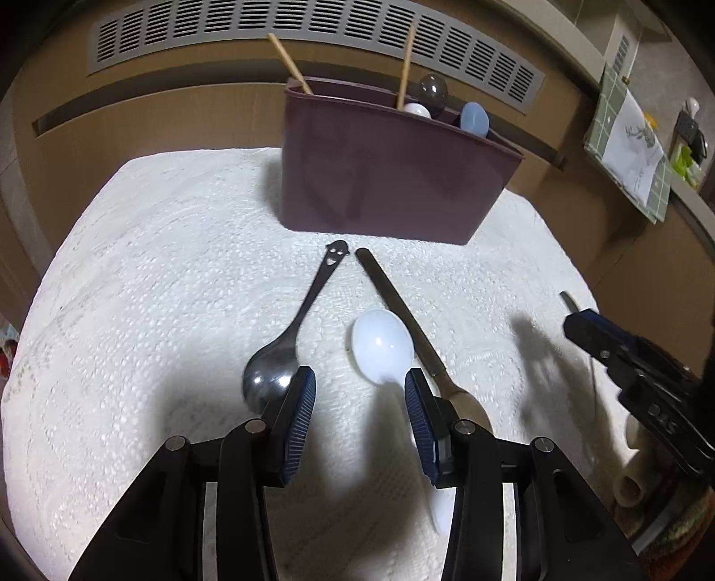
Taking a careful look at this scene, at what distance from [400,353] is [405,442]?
0.160 feet

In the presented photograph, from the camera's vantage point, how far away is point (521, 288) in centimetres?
23.0

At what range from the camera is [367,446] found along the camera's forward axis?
121 millimetres

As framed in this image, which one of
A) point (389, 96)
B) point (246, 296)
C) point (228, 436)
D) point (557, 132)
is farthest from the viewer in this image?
point (557, 132)

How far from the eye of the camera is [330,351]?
14.8 cm

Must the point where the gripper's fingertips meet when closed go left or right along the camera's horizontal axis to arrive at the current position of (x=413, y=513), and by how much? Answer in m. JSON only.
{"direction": "right", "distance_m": 0.027}

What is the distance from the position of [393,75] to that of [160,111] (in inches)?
10.82

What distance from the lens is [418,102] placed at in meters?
0.190

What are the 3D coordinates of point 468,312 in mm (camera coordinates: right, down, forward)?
(81, 8, 193)

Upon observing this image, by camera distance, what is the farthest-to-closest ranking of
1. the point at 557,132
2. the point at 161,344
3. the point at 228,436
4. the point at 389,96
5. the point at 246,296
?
the point at 557,132 → the point at 389,96 → the point at 246,296 → the point at 161,344 → the point at 228,436

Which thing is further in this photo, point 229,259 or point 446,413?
point 229,259

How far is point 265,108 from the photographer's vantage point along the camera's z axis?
0.793 ft

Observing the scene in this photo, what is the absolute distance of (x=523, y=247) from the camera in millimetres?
280

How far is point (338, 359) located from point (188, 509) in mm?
110

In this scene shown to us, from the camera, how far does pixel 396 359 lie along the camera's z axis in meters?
0.147

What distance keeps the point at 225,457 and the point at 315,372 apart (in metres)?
0.080

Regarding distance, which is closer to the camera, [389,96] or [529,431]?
[529,431]

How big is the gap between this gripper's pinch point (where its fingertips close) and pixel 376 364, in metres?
0.016

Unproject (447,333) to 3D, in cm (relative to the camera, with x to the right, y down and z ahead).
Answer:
(6.0, 2.1, 17.6)

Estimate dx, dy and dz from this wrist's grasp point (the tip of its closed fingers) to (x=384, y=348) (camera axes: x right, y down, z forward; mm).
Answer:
(14, -10, 17)

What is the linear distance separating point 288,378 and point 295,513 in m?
0.066

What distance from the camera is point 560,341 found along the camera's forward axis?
202 mm

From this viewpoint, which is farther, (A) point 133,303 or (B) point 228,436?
(A) point 133,303

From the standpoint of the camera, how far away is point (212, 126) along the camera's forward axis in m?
0.239

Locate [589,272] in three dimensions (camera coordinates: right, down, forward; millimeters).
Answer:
(712, -92, 623)

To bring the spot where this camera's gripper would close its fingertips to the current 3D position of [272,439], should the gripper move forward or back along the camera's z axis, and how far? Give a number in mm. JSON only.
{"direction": "back", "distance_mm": 58}

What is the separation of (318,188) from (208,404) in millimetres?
148
